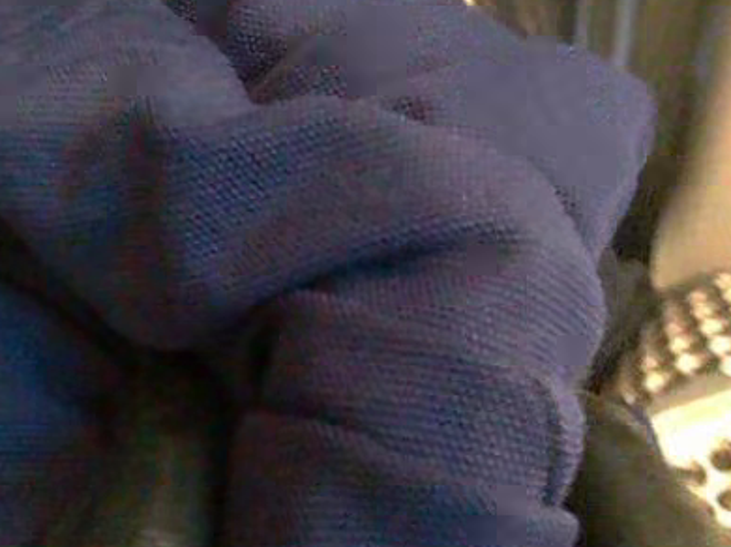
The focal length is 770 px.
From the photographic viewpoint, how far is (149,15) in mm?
93

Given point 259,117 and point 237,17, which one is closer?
point 259,117

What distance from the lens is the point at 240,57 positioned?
0.314 feet

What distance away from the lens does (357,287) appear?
6.5cm

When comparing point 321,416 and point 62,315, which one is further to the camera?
point 62,315

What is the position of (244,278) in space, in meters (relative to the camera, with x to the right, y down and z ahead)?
(-0.011, 0.000, 0.068)

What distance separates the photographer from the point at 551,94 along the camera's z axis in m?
0.090

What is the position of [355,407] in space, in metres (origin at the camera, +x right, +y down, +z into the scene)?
(-0.001, 0.010, 0.058)

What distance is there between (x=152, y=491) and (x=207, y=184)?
2.7 cm

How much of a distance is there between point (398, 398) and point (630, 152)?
0.049 m

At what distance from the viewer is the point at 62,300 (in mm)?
83

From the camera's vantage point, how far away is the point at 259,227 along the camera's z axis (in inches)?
2.68

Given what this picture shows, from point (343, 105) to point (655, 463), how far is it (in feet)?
0.142

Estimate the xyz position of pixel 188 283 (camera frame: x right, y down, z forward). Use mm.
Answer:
(-16, 1, 69)

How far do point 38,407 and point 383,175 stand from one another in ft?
0.148

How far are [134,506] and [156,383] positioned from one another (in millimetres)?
19

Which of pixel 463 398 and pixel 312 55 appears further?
pixel 312 55

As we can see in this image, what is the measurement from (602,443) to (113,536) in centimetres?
4.6

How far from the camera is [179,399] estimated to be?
7.4 cm

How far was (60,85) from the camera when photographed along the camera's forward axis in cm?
7.8

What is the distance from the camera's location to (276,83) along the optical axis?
0.293ft
